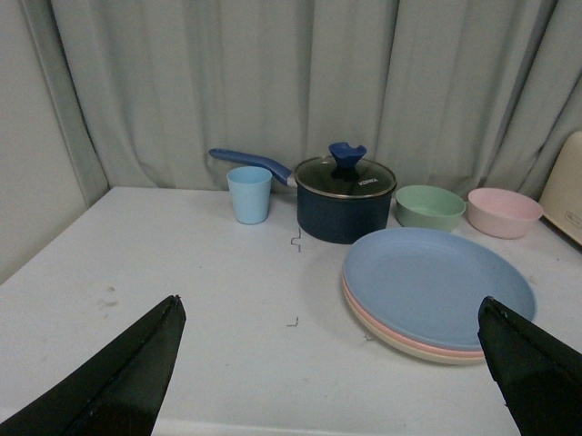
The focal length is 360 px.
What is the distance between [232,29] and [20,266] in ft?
1.569

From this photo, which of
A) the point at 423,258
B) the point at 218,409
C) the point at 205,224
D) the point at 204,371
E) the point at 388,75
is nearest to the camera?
the point at 218,409

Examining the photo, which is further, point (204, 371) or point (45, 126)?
point (45, 126)

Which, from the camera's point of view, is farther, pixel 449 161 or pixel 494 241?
pixel 449 161

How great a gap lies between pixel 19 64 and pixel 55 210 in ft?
0.731

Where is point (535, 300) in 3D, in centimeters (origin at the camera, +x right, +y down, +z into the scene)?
(27.9, 8.8, 41.0)

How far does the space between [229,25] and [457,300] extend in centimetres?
51.1

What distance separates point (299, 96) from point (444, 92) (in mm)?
238

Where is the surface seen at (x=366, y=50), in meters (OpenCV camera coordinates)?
(0.119, -0.270, 0.563)

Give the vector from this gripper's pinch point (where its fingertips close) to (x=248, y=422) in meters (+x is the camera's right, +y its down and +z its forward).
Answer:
(-0.047, 0.162, 0.229)

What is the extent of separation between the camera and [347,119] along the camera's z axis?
0.634 metres

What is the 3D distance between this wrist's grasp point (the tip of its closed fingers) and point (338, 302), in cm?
37.8

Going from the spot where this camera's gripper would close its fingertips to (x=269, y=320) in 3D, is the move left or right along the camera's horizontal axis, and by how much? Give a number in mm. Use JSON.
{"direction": "left", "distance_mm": 34}

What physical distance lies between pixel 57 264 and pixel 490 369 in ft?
1.945

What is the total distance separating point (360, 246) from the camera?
1.634 ft

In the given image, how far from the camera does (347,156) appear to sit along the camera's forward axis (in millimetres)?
568

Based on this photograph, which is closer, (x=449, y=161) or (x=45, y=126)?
(x=45, y=126)

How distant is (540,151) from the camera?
0.652 metres

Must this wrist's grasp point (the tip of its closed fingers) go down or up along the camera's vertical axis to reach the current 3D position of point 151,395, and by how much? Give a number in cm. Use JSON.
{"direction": "down", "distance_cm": 1.8}

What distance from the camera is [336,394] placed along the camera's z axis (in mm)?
355

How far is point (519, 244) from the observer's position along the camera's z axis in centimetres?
59.8

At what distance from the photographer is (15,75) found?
50.5cm

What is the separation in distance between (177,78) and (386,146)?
0.378 m

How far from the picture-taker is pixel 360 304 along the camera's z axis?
413mm

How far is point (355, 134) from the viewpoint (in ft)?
2.138

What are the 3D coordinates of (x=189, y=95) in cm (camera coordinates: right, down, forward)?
(-17.1, -21.6, 61.3)

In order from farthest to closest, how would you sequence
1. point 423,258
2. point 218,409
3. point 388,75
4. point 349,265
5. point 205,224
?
point 205,224
point 388,75
point 423,258
point 349,265
point 218,409
